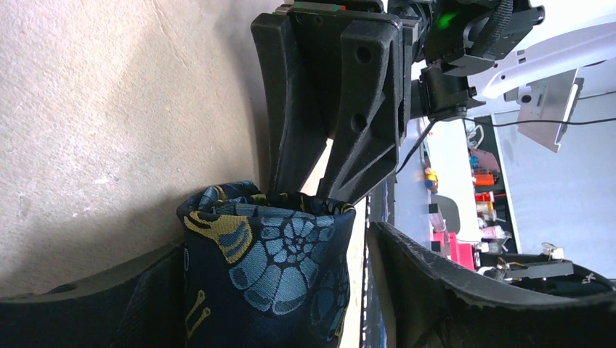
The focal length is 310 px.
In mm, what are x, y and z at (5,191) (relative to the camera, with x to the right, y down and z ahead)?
(-89, 4, 89)

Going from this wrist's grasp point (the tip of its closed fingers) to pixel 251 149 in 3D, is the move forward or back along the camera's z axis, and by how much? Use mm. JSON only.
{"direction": "forward", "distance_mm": 50}

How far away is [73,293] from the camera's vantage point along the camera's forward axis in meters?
0.07

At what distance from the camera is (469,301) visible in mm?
66

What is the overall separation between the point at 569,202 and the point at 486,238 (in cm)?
80.2

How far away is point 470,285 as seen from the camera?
0.08m

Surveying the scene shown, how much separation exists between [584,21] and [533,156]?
128.42 inches

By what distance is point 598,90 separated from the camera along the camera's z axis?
9.058 feet

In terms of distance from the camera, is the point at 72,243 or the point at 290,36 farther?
the point at 290,36

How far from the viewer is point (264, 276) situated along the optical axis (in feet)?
0.33

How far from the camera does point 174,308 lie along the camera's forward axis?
10.7 cm

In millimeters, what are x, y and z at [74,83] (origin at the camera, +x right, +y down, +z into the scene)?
(-84, -33, 109)

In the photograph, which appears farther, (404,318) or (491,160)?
(491,160)

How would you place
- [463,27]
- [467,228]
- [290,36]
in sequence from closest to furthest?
1. [290,36]
2. [463,27]
3. [467,228]

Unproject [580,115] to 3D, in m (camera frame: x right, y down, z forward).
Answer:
(2.480, -0.571, 2.861)

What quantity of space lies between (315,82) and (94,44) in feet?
0.35

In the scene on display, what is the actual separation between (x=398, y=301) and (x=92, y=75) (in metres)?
0.14

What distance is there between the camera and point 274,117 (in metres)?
0.18

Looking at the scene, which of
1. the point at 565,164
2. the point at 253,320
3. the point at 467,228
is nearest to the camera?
the point at 253,320

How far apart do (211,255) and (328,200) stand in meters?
0.08

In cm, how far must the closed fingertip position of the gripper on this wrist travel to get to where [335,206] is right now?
2.4

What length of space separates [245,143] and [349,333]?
218 millimetres

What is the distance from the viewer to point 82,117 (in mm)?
110

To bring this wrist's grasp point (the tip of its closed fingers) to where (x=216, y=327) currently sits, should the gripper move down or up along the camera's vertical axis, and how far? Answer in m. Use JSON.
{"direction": "down", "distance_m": 0.025}

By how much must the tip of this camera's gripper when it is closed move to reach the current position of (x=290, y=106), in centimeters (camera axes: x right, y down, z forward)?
(-0.5, -6.5, 2.7)

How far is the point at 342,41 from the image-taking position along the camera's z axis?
13.6 centimetres
